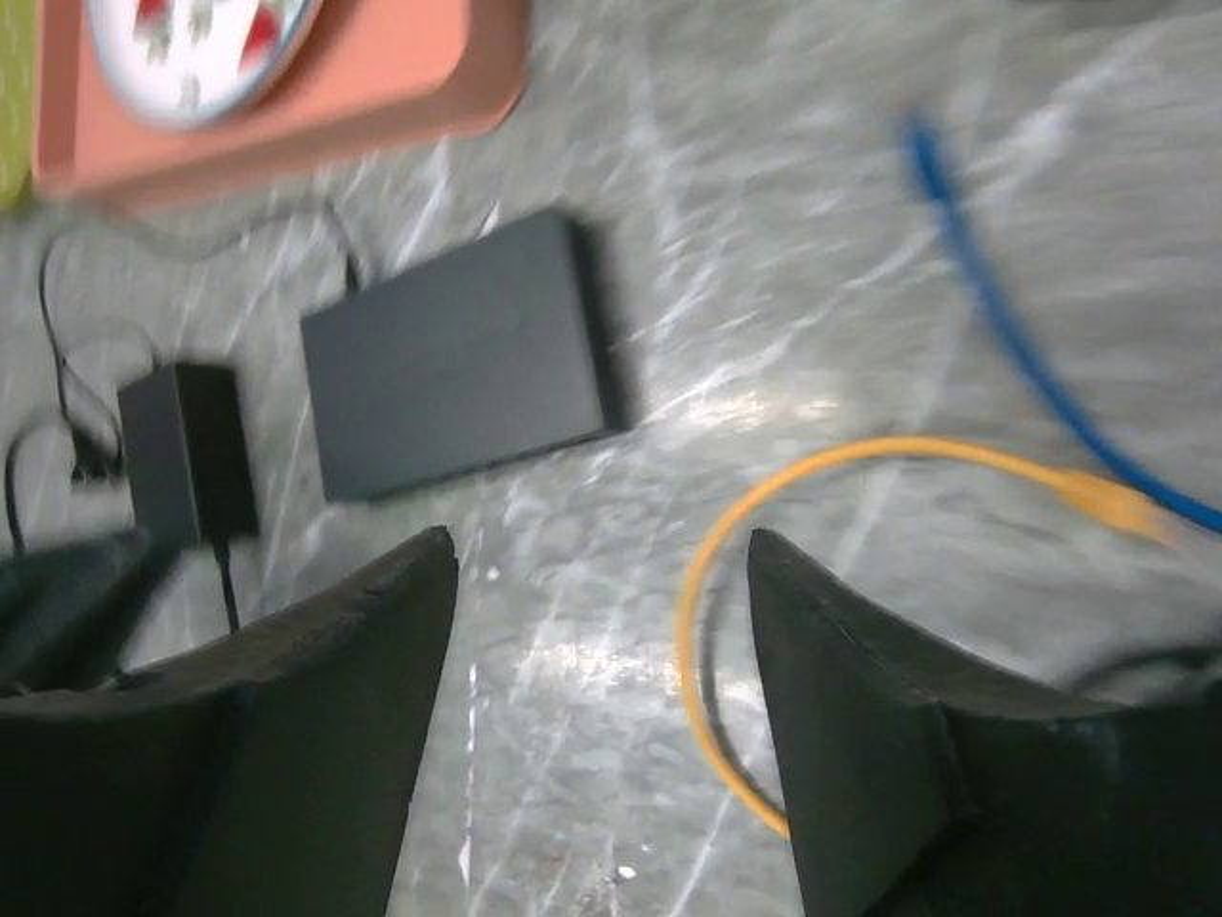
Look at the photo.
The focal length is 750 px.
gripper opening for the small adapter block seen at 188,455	2.6 in
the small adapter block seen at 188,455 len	3.9 in
